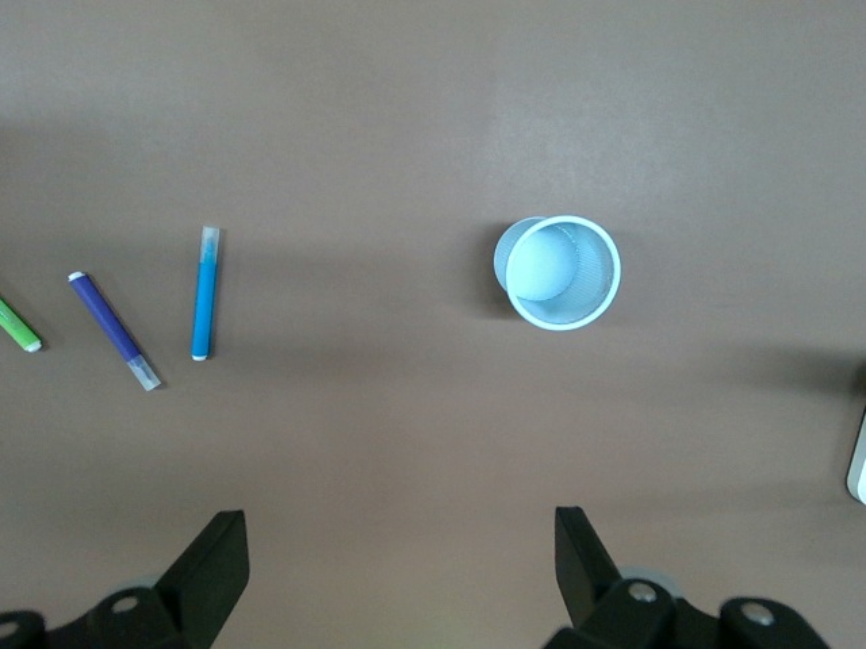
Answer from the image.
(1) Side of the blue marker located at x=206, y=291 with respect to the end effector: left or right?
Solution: Left, as far as I can tell.
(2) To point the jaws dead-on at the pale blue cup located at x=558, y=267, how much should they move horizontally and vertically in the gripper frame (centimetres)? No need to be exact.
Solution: The in-plane displacement from the gripper axis to the pale blue cup located at x=558, y=267 amounts to 13 centimetres right and 8 centimetres up.
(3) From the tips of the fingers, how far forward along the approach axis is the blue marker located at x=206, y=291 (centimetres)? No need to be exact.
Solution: About 35 centimetres, forward only.
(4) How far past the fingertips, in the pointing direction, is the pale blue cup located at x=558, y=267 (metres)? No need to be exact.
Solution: Looks like 0.34 metres.
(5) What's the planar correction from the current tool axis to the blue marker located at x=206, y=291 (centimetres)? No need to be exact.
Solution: The in-plane displacement from the gripper axis to the blue marker located at x=206, y=291 amounts to 21 centimetres left and 5 centimetres up.
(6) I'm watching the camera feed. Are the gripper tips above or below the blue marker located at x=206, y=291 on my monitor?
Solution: In the photo, the gripper tips are below the blue marker located at x=206, y=291.
